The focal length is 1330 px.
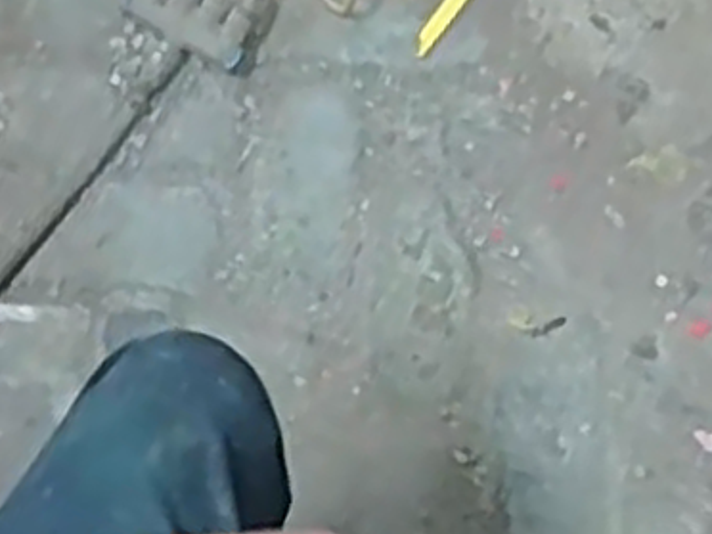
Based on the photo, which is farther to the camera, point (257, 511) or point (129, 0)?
point (129, 0)

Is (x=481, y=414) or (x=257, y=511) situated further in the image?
(x=481, y=414)

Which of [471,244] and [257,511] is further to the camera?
[471,244]

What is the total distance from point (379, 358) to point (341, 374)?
1.41 inches

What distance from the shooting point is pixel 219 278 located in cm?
118.6

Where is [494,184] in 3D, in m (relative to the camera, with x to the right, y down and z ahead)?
(0.128, -0.076, 1.222)

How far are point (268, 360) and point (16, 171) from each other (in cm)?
29.0

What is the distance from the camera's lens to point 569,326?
46.62 inches

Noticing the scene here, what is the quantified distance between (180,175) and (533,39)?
1.169 feet

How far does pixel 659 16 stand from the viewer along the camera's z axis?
126.9 centimetres

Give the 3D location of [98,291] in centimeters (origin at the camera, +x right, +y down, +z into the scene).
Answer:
(-22.9, 2.2, 117.7)

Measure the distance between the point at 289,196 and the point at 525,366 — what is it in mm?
261

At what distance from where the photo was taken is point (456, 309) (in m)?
1.179

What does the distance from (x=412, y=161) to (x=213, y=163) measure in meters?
0.182

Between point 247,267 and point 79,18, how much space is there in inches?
11.43

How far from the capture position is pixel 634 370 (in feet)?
3.856

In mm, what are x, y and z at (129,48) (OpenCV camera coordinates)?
(-209, -201, 1224)

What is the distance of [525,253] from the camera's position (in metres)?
1.205

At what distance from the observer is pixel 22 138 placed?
1211mm

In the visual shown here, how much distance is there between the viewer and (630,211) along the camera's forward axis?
1.218m

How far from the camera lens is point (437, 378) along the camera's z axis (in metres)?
1.153
